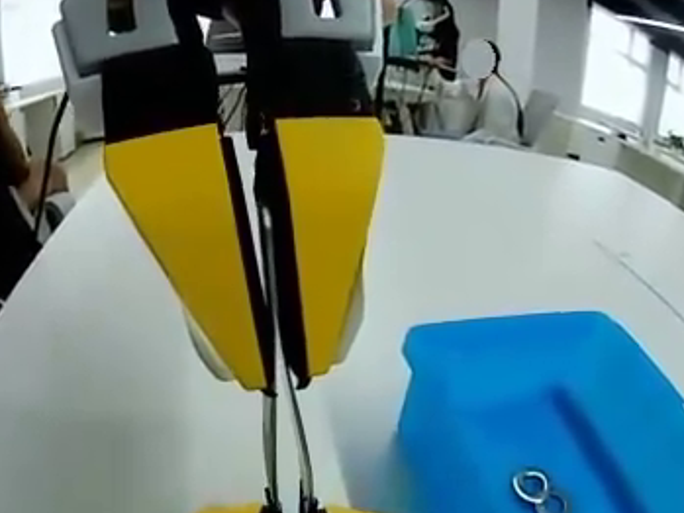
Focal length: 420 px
Operator: the point at <408, 63> further from lens than the point at <12, 94>
A: Yes B: No
Robot: B: No
Operator: Is the point at <508, 14> located more distant from the camera compared to the point at <355, 143>?
A: Yes B: No
Robot: A: Yes
Operator: Tell me if the point at <514, 57> is beyond 6 feet from the camera.
A: Yes B: No
Robot: A: Yes
